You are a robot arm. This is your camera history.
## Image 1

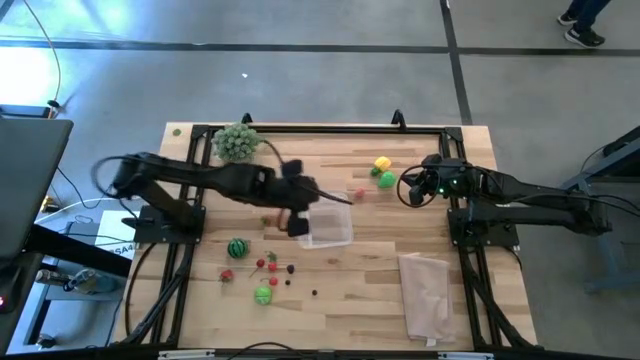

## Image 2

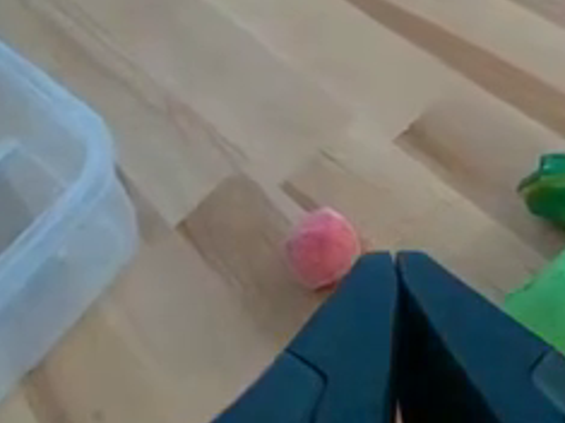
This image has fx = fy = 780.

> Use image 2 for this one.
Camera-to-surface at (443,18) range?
Approximately 13.6 inches
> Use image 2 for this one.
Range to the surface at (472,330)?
Approximately 3.1 inches
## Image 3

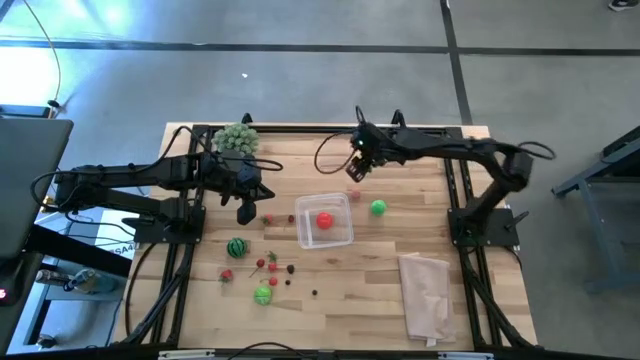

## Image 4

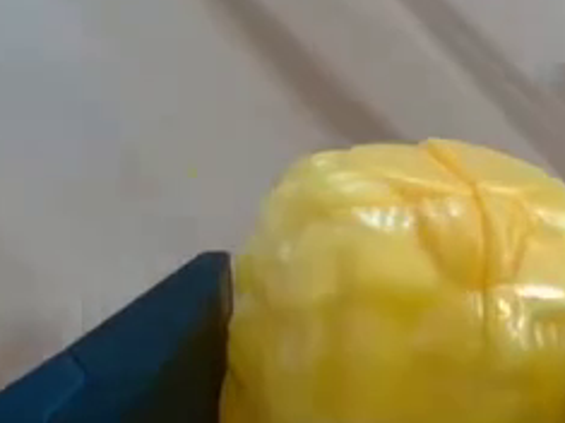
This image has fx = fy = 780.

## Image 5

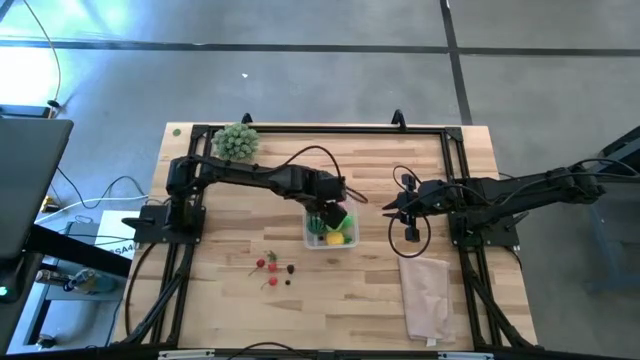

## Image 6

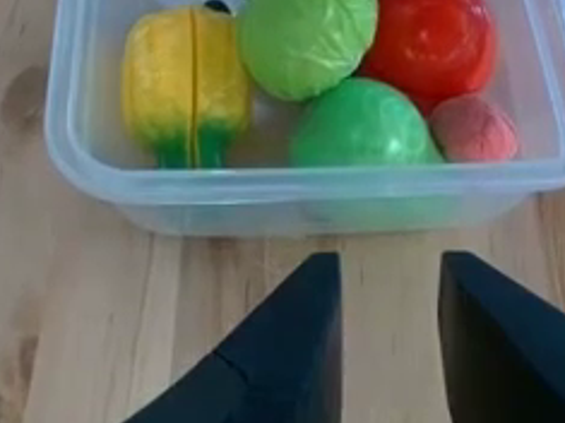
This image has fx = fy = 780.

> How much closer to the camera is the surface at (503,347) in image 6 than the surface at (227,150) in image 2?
10.6 inches
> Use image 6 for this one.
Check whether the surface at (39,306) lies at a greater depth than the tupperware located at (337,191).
Yes
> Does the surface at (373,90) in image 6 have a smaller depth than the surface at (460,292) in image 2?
No
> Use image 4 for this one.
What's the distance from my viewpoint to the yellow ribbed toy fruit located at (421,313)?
Approximately 3.1 inches
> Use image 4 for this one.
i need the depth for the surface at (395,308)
Approximately 3.1 inches
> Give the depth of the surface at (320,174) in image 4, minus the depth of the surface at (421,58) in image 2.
-9.8 inches
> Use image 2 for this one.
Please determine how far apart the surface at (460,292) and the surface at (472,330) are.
Approximately 0.5 inches
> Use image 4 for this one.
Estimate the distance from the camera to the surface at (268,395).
Approximately 3.4 inches
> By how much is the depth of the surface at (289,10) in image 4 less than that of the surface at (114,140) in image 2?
5.6 inches
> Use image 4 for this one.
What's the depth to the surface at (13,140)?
Approximately 8.9 inches
